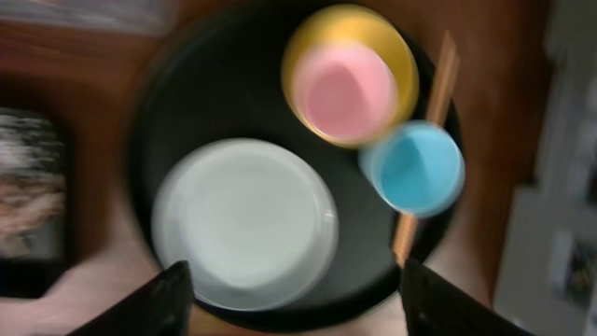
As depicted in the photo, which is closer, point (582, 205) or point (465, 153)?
point (582, 205)

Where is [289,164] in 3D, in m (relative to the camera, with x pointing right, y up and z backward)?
(-0.011, 0.005, -0.329)

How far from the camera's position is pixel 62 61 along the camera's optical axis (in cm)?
30.6

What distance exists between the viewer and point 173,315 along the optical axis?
0.081 meters

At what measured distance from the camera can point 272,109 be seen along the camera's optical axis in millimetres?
327

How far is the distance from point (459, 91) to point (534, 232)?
7.04 inches

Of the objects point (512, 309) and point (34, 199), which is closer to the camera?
point (34, 199)

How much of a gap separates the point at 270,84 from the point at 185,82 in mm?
89

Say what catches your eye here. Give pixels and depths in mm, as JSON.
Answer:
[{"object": "plate", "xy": [244, 222], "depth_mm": 340}]

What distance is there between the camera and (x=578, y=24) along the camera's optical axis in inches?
11.94

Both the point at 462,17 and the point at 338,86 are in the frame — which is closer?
the point at 338,86

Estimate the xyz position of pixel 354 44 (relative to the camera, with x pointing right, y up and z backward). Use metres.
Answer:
(0.043, 0.097, -0.235)

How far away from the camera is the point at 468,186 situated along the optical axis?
14.10 inches

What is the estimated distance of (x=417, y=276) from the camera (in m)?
0.083

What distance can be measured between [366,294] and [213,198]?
21.1 centimetres

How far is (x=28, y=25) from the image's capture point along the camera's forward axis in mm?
299

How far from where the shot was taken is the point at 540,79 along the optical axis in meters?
0.347

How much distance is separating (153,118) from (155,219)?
0.109 meters
